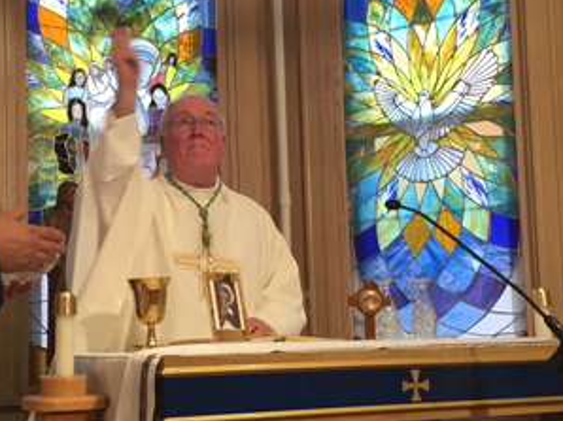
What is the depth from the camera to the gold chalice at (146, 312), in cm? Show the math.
Edges: (148, 277), (150, 348)
Actual size across the view ≈ 22.0 cm
Size in pixels = √((150 − 148)² + (348 − 277)²) = 71 px
Focal length ≈ 870 px
Depth = focal length × actual size / size in pixels = 870 × 22.0 / 71 = 269.6 cm
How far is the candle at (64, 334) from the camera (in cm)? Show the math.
Edges: (66, 291), (63, 377)
Actual size across the view ≈ 25.2 cm
Size in pixels = √((66 − 63)² + (377 − 291)²) = 86 px
Depth = focal length × actual size / size in pixels = 870 × 25.2 / 86 = 254.9 cm
